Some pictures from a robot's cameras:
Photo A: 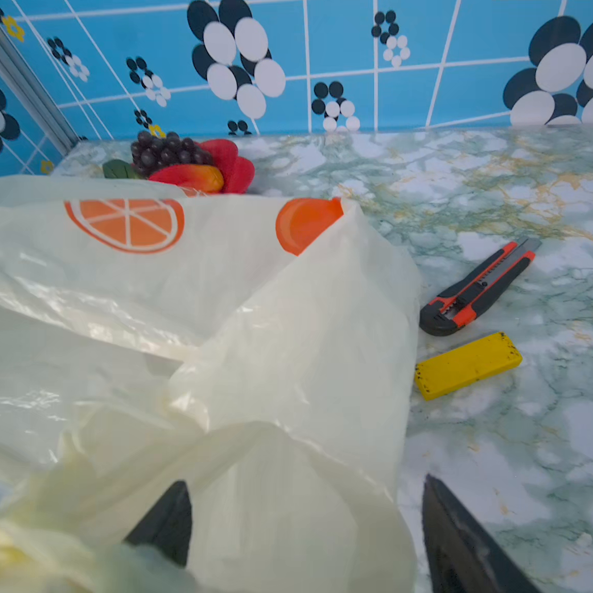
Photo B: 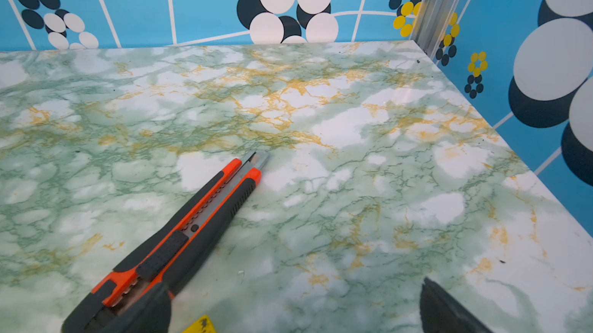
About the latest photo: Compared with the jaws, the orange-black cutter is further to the left in the image.
